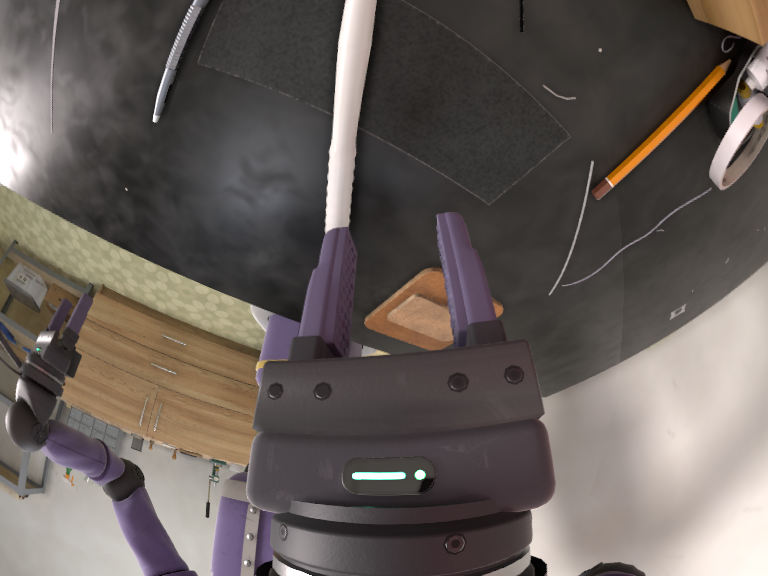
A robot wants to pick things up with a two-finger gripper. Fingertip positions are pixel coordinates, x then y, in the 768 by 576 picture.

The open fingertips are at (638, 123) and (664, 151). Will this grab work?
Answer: Yes

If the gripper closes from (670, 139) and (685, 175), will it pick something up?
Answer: No

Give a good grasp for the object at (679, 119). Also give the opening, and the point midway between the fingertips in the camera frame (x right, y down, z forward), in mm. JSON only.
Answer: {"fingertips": [[662, 105], [675, 134]], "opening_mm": 28, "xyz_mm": [185, -108, 113]}

